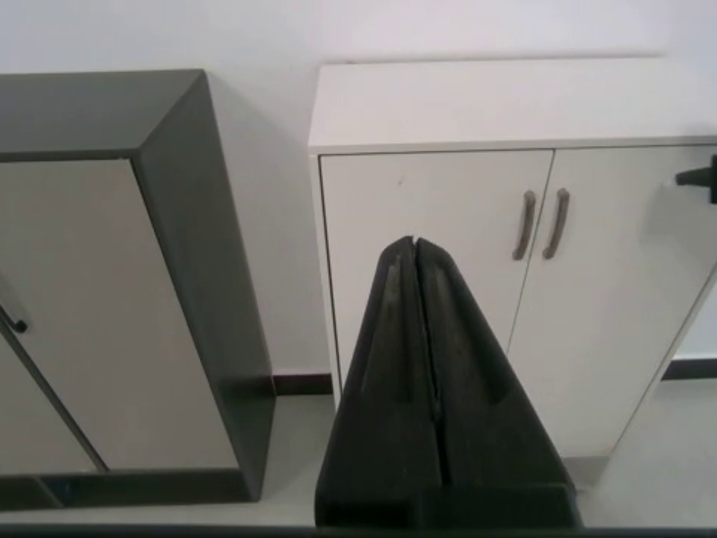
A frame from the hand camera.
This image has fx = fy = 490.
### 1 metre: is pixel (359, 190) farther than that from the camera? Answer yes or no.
no

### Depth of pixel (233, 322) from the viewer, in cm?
Somewhere near 83.3 centimetres.

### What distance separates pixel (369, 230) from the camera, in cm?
Pixel (369, 230) sits about 56.4 centimetres away.

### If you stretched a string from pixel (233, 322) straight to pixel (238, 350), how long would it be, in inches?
2.4 inches

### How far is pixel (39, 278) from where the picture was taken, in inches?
Looks like 24.0 inches.

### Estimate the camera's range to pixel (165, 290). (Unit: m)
I'd say 0.617 metres.

